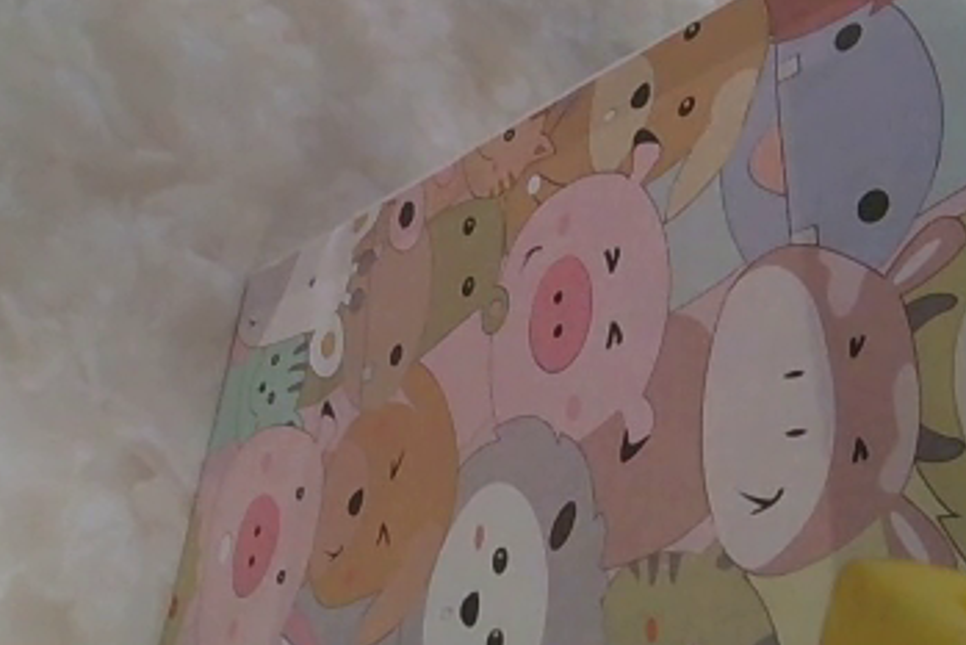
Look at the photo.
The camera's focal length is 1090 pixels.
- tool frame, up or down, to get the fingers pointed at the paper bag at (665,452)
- down
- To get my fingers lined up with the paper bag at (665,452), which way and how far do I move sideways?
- 57mm to the right
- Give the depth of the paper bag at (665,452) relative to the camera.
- 197mm
